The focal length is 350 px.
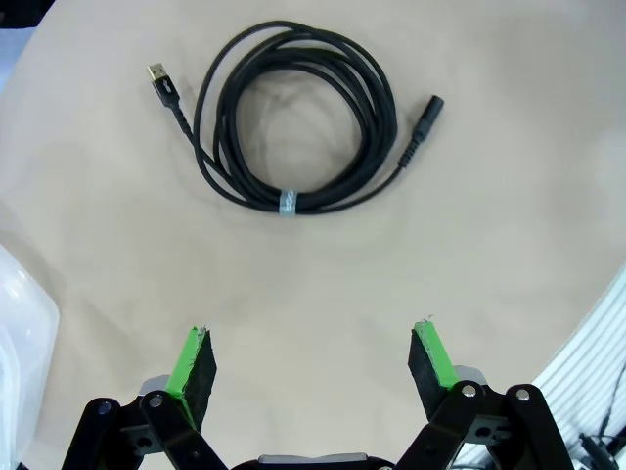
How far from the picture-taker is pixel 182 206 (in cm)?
25.9

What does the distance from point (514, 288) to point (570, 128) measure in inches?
5.91

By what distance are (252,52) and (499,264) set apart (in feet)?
0.824

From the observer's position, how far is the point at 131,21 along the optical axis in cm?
22.6

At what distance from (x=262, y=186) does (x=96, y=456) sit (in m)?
0.199

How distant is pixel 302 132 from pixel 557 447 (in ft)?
0.772

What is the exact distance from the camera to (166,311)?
0.277 meters

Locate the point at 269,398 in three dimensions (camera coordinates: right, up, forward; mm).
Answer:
(-38, -139, 293)

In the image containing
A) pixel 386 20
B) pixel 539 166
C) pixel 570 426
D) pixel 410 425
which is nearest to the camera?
pixel 386 20

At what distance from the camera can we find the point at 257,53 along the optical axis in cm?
22.1

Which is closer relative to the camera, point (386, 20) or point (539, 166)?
point (386, 20)

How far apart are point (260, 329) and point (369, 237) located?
0.372 ft

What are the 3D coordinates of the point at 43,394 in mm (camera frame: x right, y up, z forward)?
(-318, -181, 305)

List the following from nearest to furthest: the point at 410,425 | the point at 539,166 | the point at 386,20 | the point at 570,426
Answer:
the point at 386,20
the point at 539,166
the point at 410,425
the point at 570,426

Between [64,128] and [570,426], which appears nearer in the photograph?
[64,128]

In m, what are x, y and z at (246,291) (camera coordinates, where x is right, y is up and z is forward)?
(-0.051, -0.039, 0.272)

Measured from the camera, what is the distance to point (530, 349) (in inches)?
11.06

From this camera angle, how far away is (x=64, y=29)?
0.225 m

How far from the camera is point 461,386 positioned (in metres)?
0.095

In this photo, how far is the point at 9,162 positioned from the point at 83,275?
5.72 inches

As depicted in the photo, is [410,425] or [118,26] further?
[410,425]

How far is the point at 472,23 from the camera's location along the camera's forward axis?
224 mm

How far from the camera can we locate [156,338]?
283 mm
